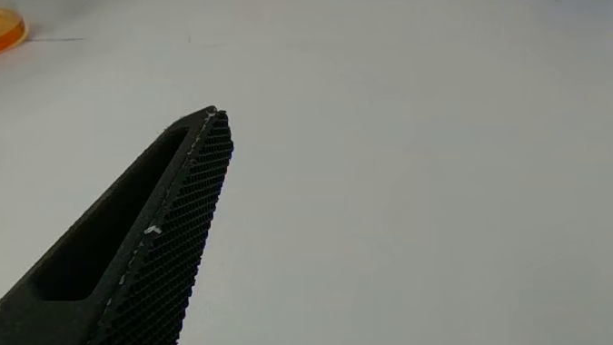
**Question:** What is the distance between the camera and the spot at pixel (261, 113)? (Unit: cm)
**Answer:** about 38.0 centimeters

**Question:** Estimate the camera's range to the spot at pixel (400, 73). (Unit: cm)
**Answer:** about 39.4 centimeters

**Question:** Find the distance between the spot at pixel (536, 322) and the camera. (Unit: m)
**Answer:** about 0.237 meters

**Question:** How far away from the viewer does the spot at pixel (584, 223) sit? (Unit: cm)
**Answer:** about 27.2 centimeters

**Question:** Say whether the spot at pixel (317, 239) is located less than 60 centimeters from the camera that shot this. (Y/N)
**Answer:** Y

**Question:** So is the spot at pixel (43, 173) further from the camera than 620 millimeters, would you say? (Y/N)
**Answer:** N

